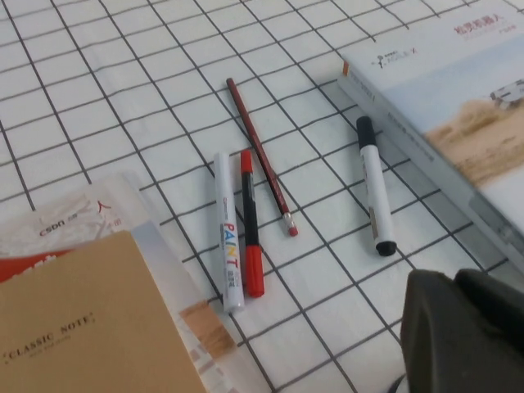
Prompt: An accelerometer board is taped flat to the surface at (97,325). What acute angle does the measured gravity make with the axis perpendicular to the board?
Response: 3 degrees

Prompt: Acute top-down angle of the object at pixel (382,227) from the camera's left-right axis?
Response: 89 degrees

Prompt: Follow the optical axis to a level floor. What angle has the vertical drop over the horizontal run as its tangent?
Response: 54 degrees

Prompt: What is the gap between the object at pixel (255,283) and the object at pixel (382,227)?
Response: 9 centimeters

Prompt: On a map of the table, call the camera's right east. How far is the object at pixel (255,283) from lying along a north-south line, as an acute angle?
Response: 9 degrees

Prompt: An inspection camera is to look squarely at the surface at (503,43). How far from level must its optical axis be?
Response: 90 degrees

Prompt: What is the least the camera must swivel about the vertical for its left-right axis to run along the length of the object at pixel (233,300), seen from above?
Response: 84 degrees

